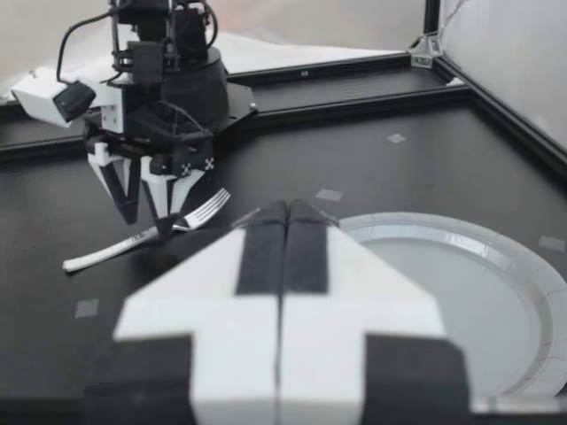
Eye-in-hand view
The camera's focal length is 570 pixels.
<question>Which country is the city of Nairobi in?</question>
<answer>Nairobi is in Kenya.</answer>
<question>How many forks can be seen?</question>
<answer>Just one</answer>
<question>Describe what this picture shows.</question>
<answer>A robot gripper reaches over a black table with a fork and a pale round plate on it, while another robot arm holds its gripper over the fork.</answer>
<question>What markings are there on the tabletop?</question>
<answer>It has a few small, pale, four-sided patches scattered over its dark surface.</answer>
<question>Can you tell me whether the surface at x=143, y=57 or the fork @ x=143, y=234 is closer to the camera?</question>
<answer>The surface at x=143, y=57</answer>
